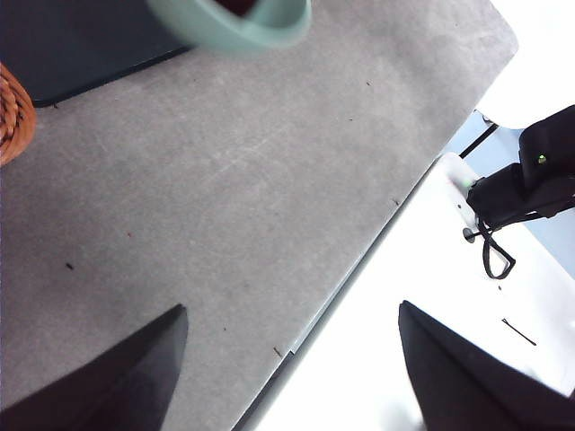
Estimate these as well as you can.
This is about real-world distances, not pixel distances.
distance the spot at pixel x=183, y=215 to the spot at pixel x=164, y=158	5.0 centimetres
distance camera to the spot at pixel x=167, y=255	30.1 centimetres
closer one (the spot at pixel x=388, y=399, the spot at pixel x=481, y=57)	the spot at pixel x=388, y=399
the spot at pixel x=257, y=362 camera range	30.5 centimetres
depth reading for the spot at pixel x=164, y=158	32.9 centimetres
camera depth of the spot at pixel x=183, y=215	31.9 centimetres
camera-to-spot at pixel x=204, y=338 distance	29.2 centimetres
